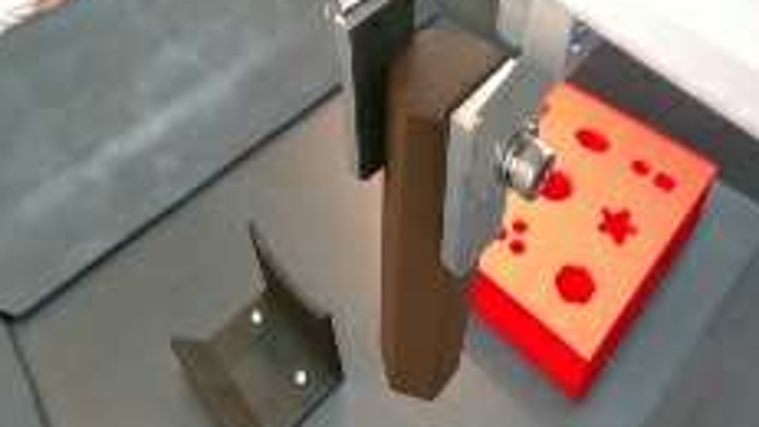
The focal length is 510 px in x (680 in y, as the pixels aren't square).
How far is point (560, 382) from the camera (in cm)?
44.5
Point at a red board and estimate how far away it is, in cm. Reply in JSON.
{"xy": [566, 274], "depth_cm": 45.7}
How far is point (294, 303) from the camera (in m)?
0.465
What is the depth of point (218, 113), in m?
0.634
